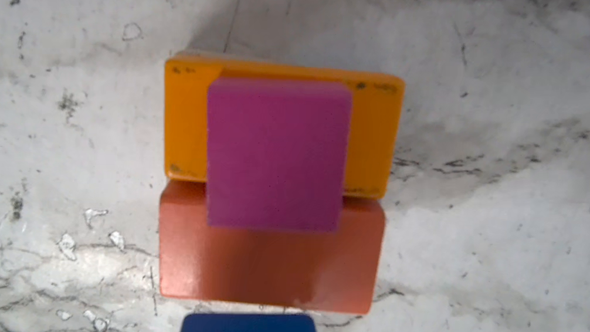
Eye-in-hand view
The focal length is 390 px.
**Question:** What's the camera depth reading for the orange slab located at (285,268)? Answer in mm. Use a full sentence.
**Answer:** From where the picture was taken, the orange slab located at (285,268) is about 107 mm away.

**Question:** Before I do anything, I need to know how wide the magenta block is. Answer in mm. Use a full sentence.
**Answer:** The span of the magenta block from edge to edge is 29 mm.

**Question:** Checking: how far is the magenta block from my camera right now? Answer in mm. Use a full sentence.
**Answer:** The magenta block lies at roughly 81 mm from the camera.

